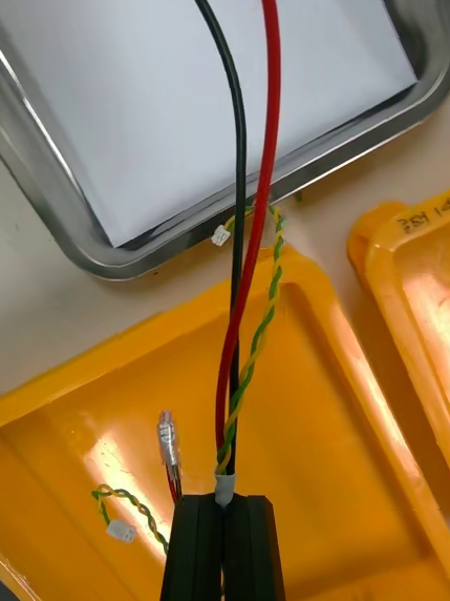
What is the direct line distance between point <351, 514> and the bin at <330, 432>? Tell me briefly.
Close to 8.7 cm.

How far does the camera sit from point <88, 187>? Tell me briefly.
About 27.5 cm from the camera.

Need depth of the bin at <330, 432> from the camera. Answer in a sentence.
Its depth is about 32.6 cm.

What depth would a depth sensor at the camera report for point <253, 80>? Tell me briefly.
Roughly 25.0 cm.

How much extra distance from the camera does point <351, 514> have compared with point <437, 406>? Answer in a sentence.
It's 10.9 cm deeper.

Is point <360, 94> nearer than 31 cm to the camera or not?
Yes.

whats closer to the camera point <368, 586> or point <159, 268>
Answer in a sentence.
That would be point <159, 268>.

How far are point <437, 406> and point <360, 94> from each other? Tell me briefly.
Looks like 19.2 cm.

